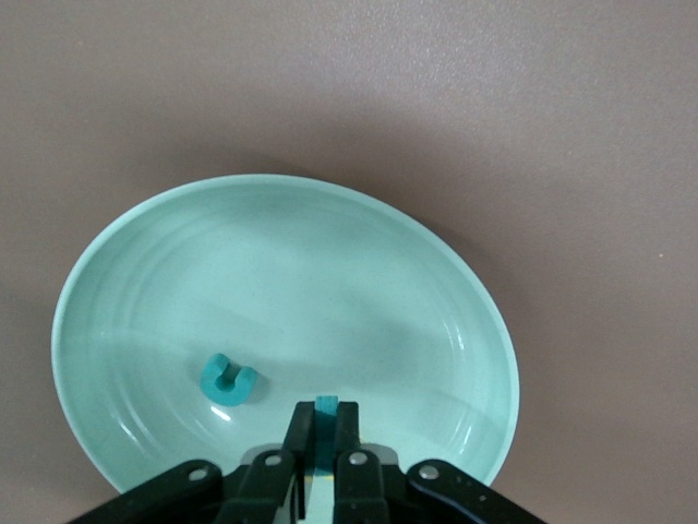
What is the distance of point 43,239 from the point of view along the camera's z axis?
188 millimetres

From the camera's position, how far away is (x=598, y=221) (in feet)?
0.554

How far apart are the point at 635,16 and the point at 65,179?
0.741ft

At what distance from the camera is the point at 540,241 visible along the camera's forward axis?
17.3 centimetres

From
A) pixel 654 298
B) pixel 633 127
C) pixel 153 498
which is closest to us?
pixel 153 498

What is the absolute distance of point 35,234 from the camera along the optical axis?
18.8cm

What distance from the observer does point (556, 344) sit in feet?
0.622

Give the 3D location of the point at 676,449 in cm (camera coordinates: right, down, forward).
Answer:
(15.8, 8.9, 20.5)

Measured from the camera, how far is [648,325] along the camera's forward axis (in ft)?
0.601

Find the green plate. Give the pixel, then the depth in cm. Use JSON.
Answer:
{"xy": [284, 262], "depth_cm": 18.0}

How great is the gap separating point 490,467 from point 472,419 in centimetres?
2.1

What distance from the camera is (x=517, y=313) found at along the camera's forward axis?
0.609 feet

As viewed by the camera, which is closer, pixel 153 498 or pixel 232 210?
pixel 153 498

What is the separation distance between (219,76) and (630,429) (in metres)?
0.243

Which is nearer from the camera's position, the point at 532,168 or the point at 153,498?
the point at 153,498

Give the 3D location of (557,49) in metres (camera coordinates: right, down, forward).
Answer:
(0.073, -0.077, 0.148)

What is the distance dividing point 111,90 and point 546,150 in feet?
0.557

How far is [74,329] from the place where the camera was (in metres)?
0.176
